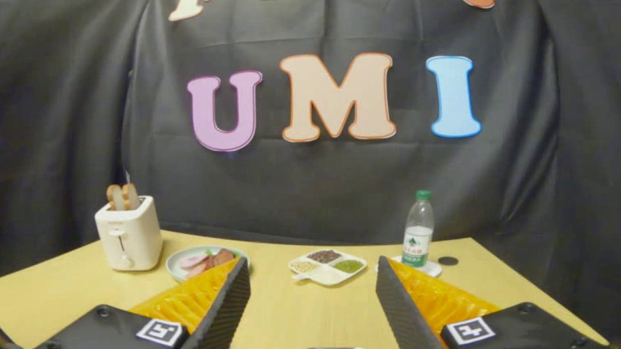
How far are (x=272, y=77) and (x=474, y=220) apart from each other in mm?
838

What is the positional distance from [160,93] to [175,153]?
0.895ft

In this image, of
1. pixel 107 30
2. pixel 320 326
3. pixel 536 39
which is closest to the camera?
pixel 320 326

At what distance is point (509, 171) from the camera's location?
2.329 ft

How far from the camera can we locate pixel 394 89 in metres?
0.767

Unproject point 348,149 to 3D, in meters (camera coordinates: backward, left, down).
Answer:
(-0.820, -0.114, -0.085)

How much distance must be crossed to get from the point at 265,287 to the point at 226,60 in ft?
2.664

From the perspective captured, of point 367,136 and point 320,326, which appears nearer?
point 320,326

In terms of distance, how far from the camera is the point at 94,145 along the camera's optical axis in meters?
0.869

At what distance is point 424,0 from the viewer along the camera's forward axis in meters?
0.687

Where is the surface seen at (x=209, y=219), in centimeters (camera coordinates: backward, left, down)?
(-94.6, 36.6, 19.1)

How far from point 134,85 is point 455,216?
1.294m

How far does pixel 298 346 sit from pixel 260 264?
34.7 centimetres

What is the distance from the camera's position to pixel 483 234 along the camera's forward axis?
0.763 metres

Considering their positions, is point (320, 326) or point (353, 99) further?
point (353, 99)

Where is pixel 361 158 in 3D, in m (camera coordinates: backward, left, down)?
(-0.816, -0.154, -0.056)

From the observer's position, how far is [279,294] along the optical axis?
20.56 inches

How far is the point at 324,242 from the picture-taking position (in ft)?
2.896

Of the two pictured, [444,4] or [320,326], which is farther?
[444,4]

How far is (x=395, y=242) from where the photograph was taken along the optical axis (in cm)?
83.3

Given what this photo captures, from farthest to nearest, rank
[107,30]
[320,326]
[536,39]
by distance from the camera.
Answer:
[107,30] > [536,39] > [320,326]

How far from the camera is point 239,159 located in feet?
2.916

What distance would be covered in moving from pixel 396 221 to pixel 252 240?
1.611ft
